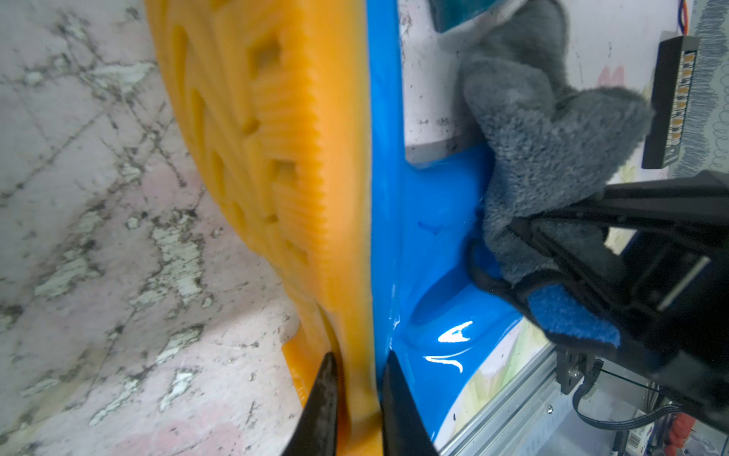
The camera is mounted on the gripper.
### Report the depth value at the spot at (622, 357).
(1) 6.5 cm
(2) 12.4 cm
(2) 12.4 cm

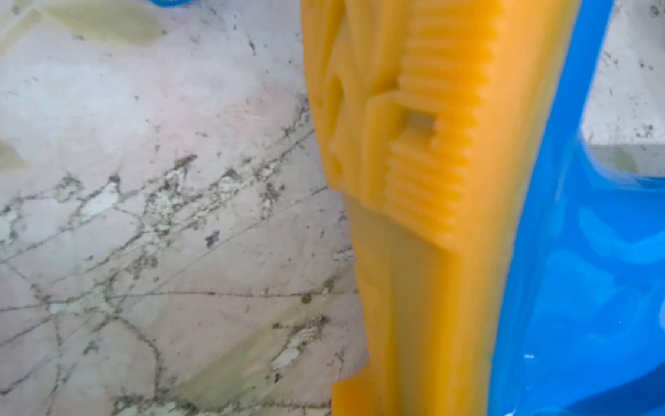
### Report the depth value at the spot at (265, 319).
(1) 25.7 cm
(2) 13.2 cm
(2) 13.2 cm

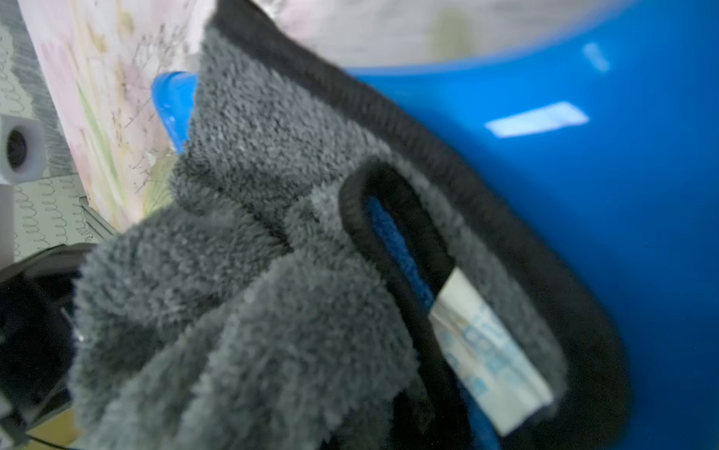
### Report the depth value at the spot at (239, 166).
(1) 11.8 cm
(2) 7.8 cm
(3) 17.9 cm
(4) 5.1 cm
(2) 7.8 cm

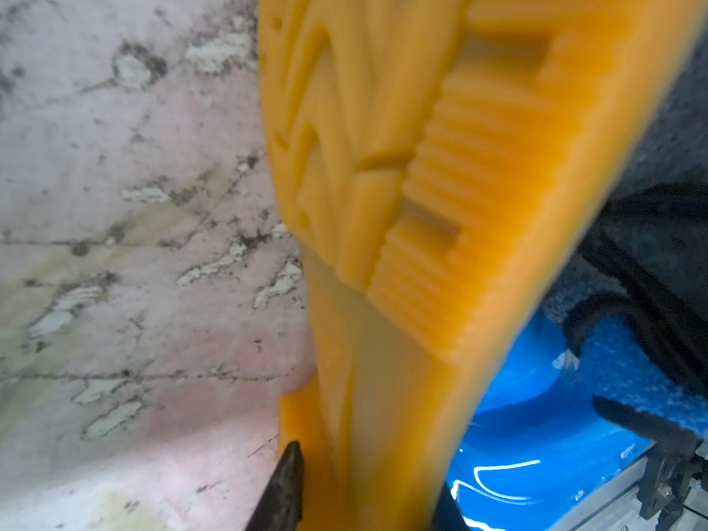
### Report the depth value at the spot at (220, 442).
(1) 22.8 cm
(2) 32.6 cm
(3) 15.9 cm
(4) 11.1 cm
(4) 11.1 cm

